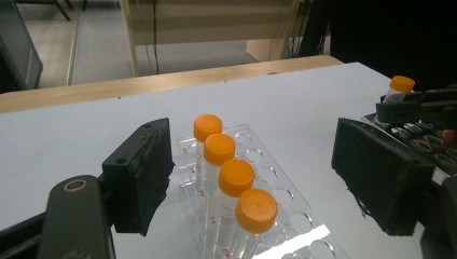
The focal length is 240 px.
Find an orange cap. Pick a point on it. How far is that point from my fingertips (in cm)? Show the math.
Where the fingertips would meet: at (249, 133), depth ≈ 11.2 cm
Orange cap: at (255, 210), depth ≈ 11.8 cm
Forward = object depth - fingertip depth = 11.8 - 11.2 = 0.6 cm
Right of the fingertips ≈ 0.4 cm
Down from the fingertips ≈ 3.9 cm
Total distance = √(forward² + right² + down²) = √(0.6² + 0.4² + 3.9²) = 4.0 cm
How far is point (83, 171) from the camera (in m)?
0.27
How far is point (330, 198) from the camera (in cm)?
27.7
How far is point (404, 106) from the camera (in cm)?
24.9
